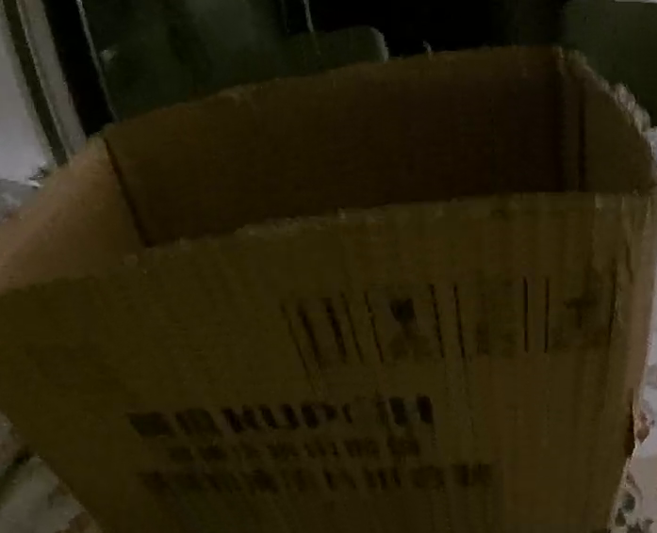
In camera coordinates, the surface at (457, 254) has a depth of thirteen centimetres.
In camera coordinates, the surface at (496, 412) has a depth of sixteen centimetres.
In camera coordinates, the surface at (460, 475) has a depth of eighteen centimetres.
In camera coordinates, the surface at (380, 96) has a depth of twenty-six centimetres.
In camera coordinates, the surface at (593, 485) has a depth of seventeen centimetres.
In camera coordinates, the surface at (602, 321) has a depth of thirteen centimetres.
